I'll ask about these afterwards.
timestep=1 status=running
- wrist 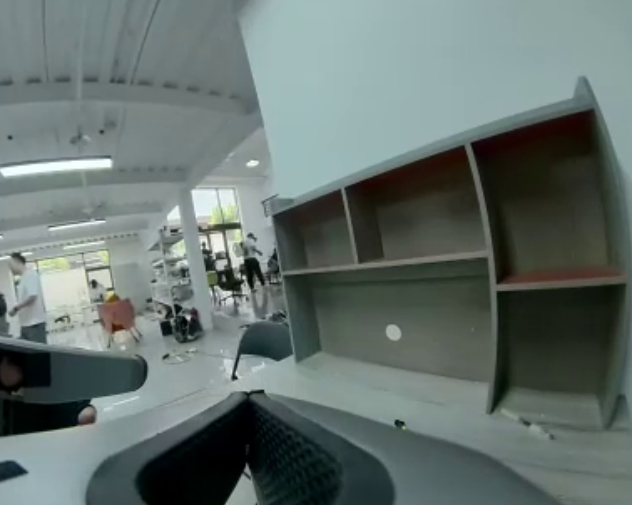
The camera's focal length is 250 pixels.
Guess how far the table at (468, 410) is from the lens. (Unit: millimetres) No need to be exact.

491

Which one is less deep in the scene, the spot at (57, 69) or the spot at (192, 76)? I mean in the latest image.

spot at (57, 69)

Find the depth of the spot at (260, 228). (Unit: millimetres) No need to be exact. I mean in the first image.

4493

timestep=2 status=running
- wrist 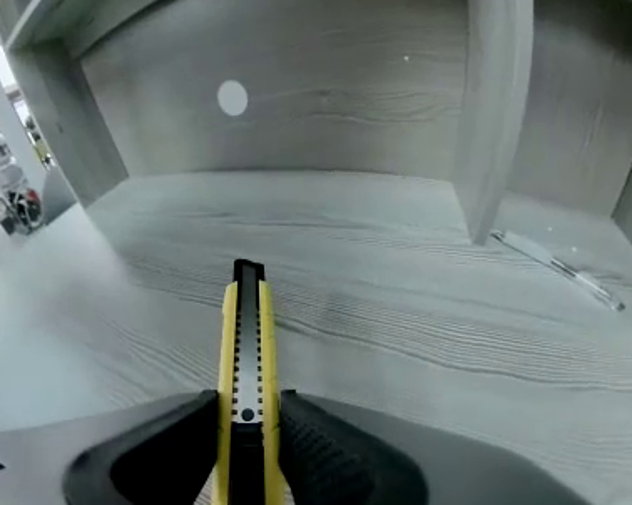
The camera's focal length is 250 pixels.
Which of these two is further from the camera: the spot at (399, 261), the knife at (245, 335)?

spot at (399, 261)

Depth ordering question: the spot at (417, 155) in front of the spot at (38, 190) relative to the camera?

Yes

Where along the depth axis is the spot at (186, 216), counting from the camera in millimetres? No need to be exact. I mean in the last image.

291

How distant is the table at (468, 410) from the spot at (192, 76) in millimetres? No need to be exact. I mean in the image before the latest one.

2834

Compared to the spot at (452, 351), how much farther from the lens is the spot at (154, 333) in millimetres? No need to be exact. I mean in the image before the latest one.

3209

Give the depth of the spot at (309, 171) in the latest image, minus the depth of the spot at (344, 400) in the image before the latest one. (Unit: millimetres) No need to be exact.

-258

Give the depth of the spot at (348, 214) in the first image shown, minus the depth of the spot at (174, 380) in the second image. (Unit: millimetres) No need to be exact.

529

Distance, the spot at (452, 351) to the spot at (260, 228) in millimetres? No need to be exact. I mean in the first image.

4149

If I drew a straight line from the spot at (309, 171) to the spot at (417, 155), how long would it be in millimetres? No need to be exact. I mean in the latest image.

145

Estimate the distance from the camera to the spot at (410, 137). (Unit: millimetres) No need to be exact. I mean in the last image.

303

